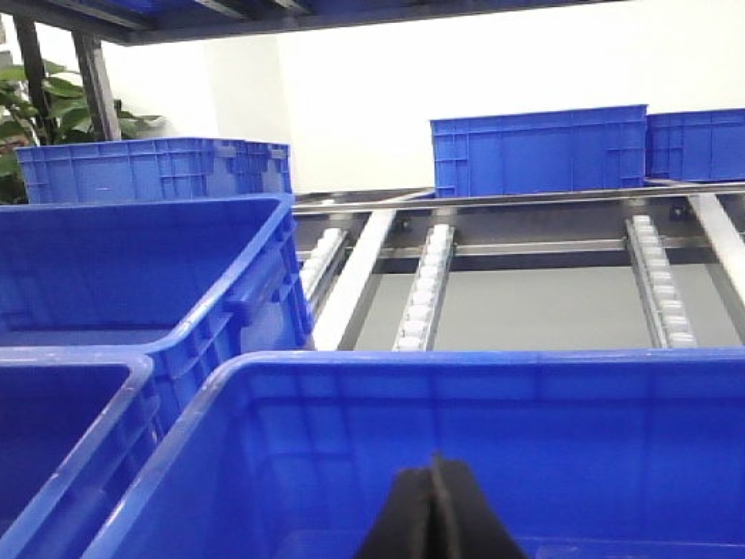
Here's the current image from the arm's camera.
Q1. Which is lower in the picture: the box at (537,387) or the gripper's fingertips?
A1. The gripper's fingertips

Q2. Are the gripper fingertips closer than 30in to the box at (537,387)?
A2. Yes

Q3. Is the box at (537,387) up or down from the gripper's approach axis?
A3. Down

